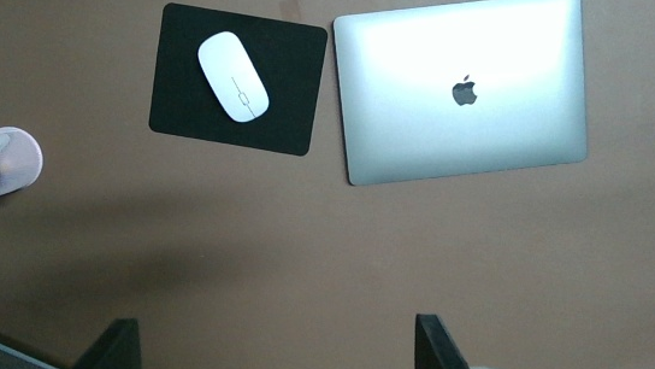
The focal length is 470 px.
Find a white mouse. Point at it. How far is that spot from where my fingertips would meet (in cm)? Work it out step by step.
Where the fingertips would meet: pixel (280, 326), depth ≈ 16.4 cm
White mouse: pixel (226, 65), depth ≈ 56.4 cm
Forward = object depth - fingertip depth = 56.4 - 16.4 = 40.0 cm
Right of the fingertips ≈ -8.9 cm
Down from the fingertips ≈ -16.4 cm
Straight-line distance = √(forward² + right² + down²) = √(40.0² + (-8.9)² + (-16.4)²) = 44.1 cm
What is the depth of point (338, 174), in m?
0.599
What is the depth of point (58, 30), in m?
0.581
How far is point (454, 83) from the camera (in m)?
0.575
